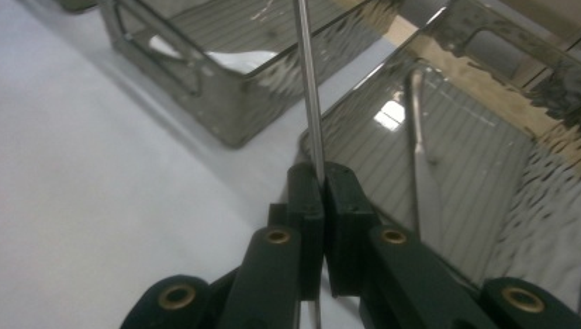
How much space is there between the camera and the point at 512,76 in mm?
301

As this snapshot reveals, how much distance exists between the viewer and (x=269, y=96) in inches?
8.30

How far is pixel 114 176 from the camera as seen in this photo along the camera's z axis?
204mm

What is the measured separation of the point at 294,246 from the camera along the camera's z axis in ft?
0.21

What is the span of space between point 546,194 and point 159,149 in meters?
0.29

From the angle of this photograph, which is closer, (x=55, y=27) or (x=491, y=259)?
(x=491, y=259)

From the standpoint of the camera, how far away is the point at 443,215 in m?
0.24

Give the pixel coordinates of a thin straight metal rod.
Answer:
[307,82]

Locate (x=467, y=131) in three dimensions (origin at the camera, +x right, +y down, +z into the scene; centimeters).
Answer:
(17.5, -3.3, 30.1)

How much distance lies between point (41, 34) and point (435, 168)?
0.35 meters

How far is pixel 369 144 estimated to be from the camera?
26.5 centimetres

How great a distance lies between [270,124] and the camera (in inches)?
9.96

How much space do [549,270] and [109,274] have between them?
0.843 ft

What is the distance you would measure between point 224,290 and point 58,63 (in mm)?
268

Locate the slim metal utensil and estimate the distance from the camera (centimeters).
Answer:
(425,180), 25.5 centimeters

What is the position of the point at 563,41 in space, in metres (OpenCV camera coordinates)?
(0.998, -0.450, 1.115)

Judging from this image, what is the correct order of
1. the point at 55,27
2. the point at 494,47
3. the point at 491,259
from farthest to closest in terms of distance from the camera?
the point at 494,47, the point at 55,27, the point at 491,259

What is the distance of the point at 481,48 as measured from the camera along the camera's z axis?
0.993ft
